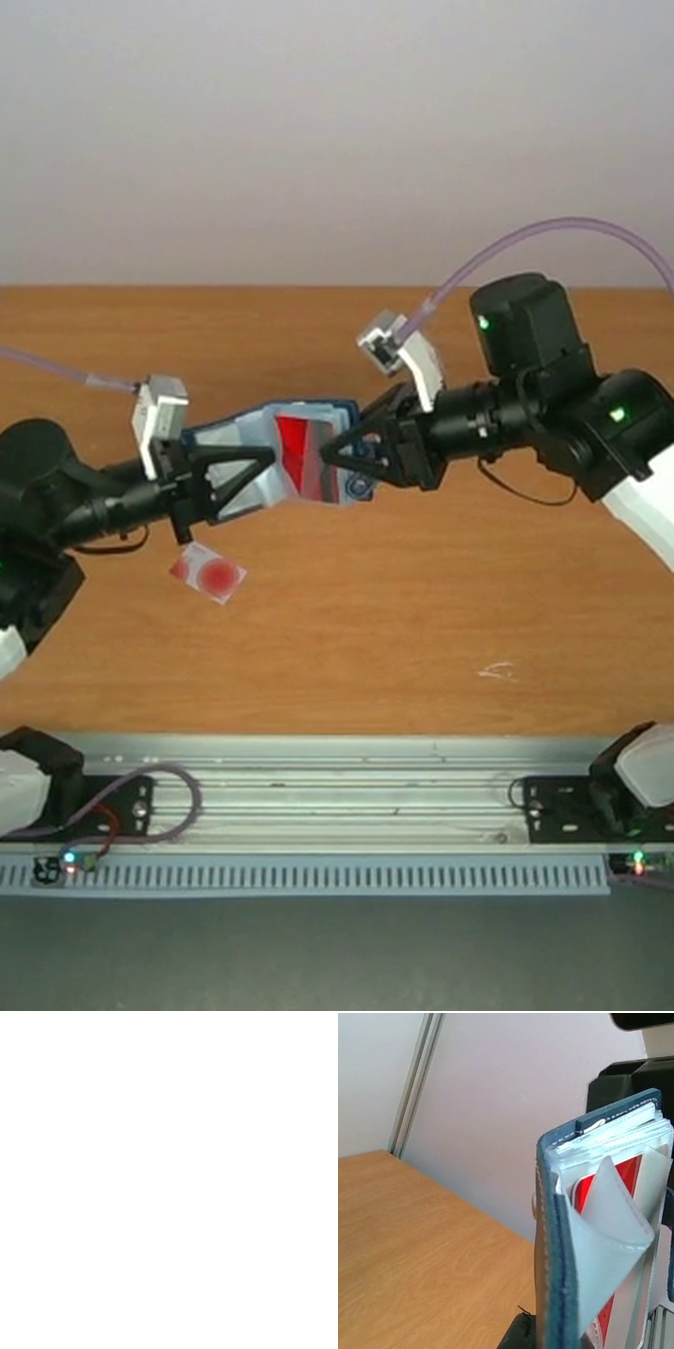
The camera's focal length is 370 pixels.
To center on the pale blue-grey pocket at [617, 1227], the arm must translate right.
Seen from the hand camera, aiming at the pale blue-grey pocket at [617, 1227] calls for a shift up.
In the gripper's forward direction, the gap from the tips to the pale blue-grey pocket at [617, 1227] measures 13 mm.
